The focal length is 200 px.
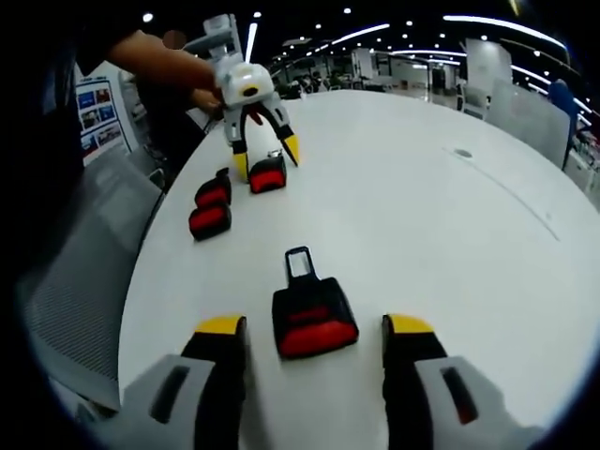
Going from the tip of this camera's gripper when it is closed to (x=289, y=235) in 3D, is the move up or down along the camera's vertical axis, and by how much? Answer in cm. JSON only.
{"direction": "up", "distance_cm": 5.6}

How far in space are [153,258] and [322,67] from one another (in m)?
6.430

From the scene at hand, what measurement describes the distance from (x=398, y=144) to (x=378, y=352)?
35.6 cm

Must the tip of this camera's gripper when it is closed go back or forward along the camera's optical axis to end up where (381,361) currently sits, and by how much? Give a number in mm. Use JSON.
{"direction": "back", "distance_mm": 27}

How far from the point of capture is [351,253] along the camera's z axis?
16.8 cm

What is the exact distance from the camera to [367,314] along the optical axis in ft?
0.413

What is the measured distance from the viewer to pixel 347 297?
0.455 ft

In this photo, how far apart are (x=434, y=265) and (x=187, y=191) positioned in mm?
414

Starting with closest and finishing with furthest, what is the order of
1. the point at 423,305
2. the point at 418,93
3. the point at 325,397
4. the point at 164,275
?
the point at 325,397
the point at 423,305
the point at 164,275
the point at 418,93

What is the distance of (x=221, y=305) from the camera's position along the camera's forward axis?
0.150 m

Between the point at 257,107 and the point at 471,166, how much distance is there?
1.248 ft

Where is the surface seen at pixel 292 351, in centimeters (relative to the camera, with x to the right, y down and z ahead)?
(-0.8, 6.7, 9.5)

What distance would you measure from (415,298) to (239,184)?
293mm

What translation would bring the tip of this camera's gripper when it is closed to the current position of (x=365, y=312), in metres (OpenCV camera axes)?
(0.037, -0.004, 0.002)

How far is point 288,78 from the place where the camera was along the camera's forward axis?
4653mm

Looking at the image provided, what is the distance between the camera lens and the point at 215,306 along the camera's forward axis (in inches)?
5.88

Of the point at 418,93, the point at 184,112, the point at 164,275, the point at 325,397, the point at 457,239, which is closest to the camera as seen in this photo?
the point at 325,397

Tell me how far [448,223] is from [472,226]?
32 mm

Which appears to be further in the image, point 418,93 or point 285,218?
point 418,93

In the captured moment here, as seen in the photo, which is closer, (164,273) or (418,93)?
(164,273)

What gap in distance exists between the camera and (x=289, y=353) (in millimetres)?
96

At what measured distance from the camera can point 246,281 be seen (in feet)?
0.540

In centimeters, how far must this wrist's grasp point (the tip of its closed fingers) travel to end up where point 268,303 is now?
4.0

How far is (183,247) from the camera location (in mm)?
215

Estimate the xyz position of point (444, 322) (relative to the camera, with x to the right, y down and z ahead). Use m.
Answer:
(0.098, 0.066, 0.105)

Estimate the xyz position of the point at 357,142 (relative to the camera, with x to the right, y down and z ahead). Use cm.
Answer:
(10.0, -17.3, 35.6)

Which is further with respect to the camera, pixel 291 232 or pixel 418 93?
pixel 418 93
